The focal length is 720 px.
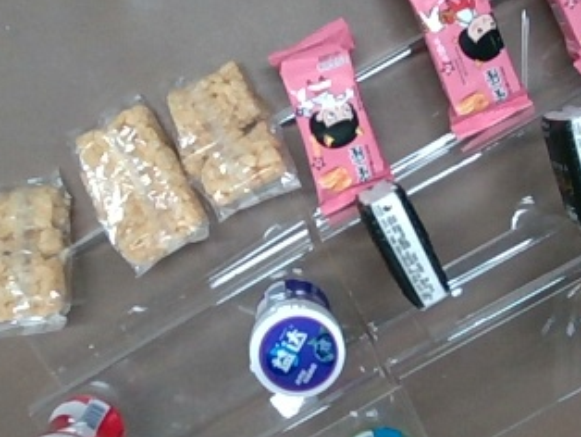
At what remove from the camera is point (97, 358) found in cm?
57.8

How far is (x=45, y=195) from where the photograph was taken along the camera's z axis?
0.539 m

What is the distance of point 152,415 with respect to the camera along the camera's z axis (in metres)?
0.583

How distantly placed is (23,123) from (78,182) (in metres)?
0.060

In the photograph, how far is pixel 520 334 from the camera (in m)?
0.578

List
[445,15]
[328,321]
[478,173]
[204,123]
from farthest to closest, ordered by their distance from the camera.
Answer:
[478,173] > [204,123] > [445,15] > [328,321]

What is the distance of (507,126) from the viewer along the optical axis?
1.578 ft

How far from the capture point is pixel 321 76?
1.601 feet

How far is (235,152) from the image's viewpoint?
0.510m

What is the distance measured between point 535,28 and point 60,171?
0.381 meters

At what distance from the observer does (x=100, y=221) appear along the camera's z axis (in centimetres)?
53.2

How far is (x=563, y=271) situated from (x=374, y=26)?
0.238 m

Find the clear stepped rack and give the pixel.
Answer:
[461, 354]

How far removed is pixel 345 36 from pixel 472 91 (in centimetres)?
9.6

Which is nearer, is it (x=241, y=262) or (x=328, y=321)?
(x=328, y=321)

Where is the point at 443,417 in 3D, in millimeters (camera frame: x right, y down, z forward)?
(129, 168, 588)

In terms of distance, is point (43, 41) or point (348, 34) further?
point (43, 41)

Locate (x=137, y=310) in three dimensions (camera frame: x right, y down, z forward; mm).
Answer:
(-122, 74, 572)
